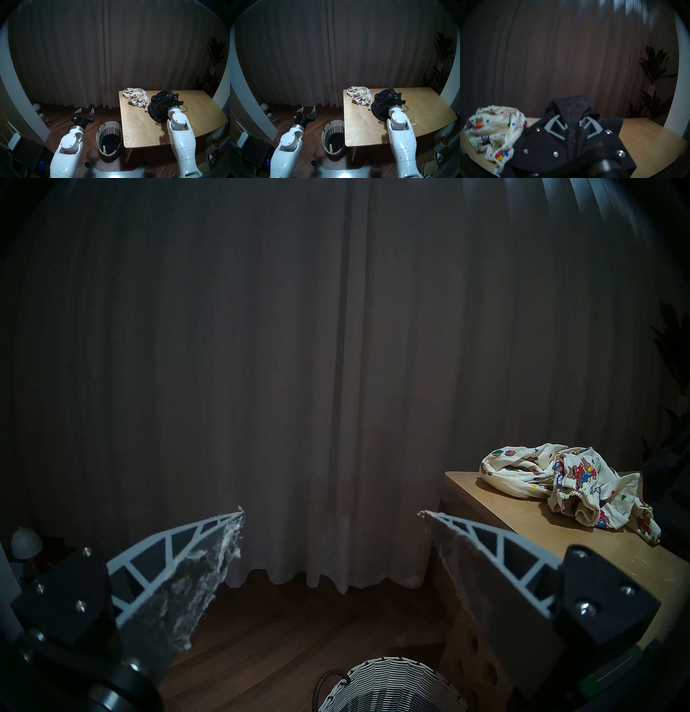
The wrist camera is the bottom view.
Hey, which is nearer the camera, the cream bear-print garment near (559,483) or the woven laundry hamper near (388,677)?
It's the cream bear-print garment.

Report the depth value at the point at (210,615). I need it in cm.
It's about 95.1 centimeters away.

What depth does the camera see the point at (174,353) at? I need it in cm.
Roughly 91.3 centimeters.

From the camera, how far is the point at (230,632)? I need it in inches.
34.7 inches from the camera.

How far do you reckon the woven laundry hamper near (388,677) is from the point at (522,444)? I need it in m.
Just about 1.039 meters.

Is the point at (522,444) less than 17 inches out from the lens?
no

